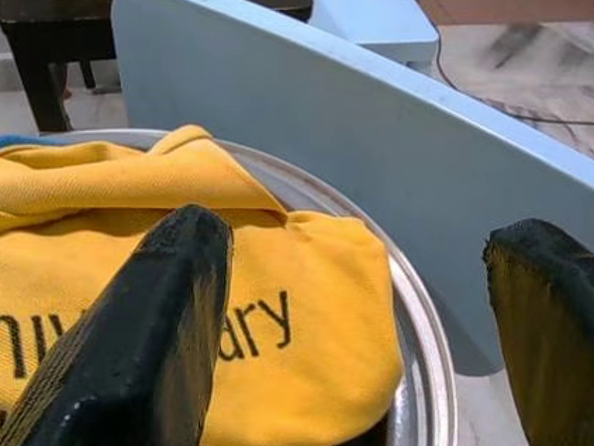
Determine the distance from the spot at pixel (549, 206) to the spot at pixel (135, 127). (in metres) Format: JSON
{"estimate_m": 0.314}
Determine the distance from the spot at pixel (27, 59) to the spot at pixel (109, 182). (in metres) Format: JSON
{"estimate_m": 0.603}
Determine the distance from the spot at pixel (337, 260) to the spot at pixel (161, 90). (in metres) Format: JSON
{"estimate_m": 0.240}
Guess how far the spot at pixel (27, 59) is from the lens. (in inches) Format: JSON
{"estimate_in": 29.3}
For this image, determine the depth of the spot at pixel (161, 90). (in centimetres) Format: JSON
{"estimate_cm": 42.6}
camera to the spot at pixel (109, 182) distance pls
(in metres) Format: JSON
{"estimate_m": 0.240}
